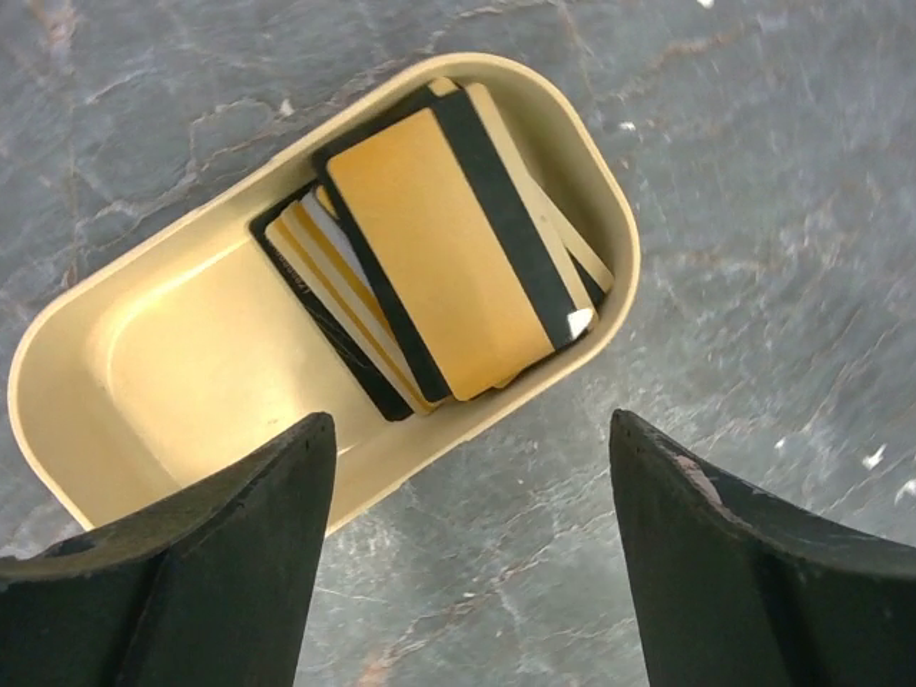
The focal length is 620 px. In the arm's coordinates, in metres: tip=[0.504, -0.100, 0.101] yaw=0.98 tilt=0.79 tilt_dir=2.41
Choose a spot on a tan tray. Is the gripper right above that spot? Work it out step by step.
Tan tray: at (175, 361)
Going straight down, the gripper lands at: (450, 387)
Gap right in the picture ≈ -0.093 m
Gap up in the picture ≈ 0.008 m
Picture right, in the arm's axes = (cos(yaw), sin(yaw)) = (cos(0.98), sin(0.98)) = (0.557, 0.830)
Picture up, in the arm's axes = (-sin(yaw), cos(yaw)) = (-0.830, 0.557)
Move = gap right × picture right + gap up × picture up = -0.093 × (0.557, 0.830) + 0.008 × (-0.830, 0.557) = (-0.058, -0.073) m
Goal = tip + move = (0.504, -0.100) + (-0.058, -0.073) = (0.446, -0.173) m
Distance to move = √((-0.058)² + (-0.073)²) = 0.093 m
Lined up (within 0.02 m)? 0.093 ≥ 0.02, so no
